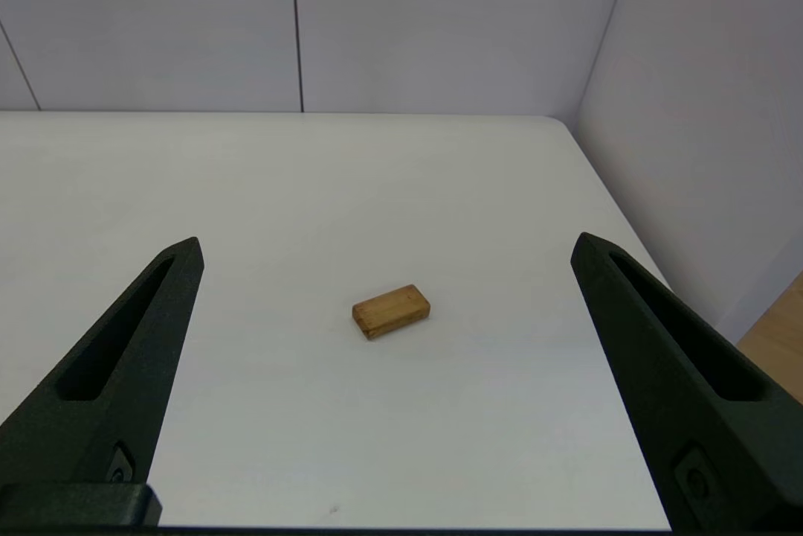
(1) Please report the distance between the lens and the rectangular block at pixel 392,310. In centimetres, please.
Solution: 40.0 cm.
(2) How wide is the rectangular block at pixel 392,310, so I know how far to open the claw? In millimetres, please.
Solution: 33 mm.
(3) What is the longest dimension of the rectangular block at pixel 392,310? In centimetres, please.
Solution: 6.3 cm.
